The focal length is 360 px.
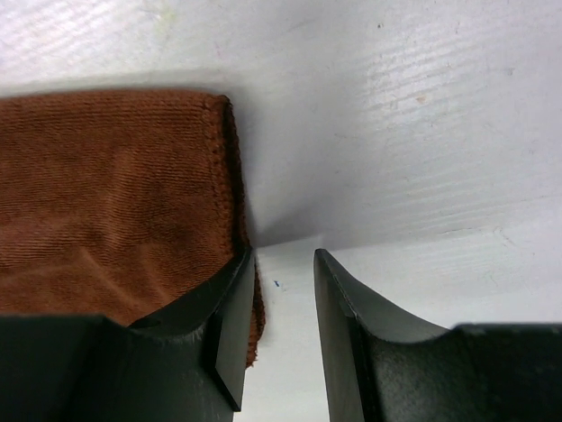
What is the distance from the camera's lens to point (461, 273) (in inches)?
6.19

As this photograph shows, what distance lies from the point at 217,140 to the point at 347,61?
0.051 m

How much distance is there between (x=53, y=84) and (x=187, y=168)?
5.3cm

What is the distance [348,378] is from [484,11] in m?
0.108

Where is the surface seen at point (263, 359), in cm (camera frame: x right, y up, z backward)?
(-1.0, -8.5, -20.2)

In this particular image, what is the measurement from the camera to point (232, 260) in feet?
0.420

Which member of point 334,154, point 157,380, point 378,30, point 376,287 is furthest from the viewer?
point 376,287

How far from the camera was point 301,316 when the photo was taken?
180 millimetres

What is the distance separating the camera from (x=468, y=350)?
0.032 meters

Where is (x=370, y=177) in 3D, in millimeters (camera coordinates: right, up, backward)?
(34, 13, -134)

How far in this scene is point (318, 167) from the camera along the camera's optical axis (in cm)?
13.4

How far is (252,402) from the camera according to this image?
22.9 cm

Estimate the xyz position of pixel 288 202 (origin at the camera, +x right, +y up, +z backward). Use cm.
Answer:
(0.3, 0.3, -14.3)

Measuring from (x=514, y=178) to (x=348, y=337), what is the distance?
0.103 m

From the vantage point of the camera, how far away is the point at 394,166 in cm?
13.1

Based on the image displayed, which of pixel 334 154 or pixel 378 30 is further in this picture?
pixel 334 154

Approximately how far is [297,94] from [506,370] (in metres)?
0.105

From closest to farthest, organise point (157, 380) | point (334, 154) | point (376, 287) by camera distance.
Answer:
1. point (157, 380)
2. point (334, 154)
3. point (376, 287)

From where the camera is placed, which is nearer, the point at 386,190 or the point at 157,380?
the point at 157,380

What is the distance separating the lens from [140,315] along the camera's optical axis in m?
0.179

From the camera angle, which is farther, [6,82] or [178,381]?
[6,82]

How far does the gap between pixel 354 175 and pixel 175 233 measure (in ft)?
0.255

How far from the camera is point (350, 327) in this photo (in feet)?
0.231
